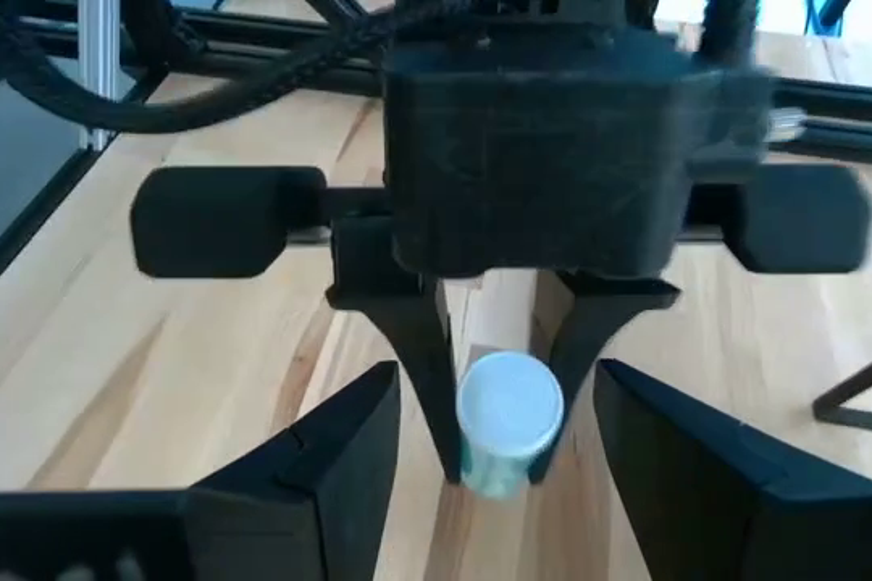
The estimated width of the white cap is 1.0 inches.
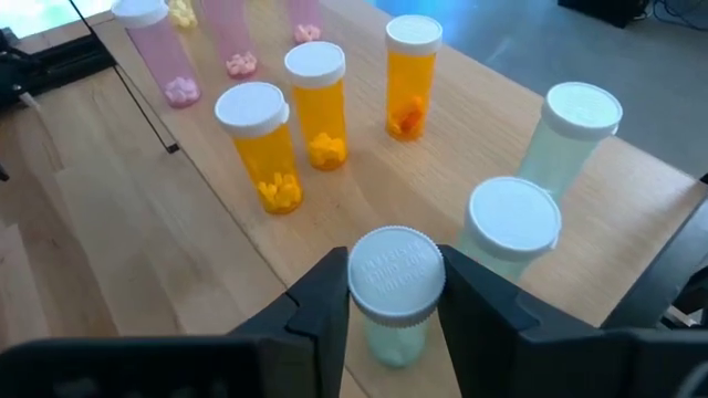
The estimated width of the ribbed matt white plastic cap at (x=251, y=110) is 1.0 inches.
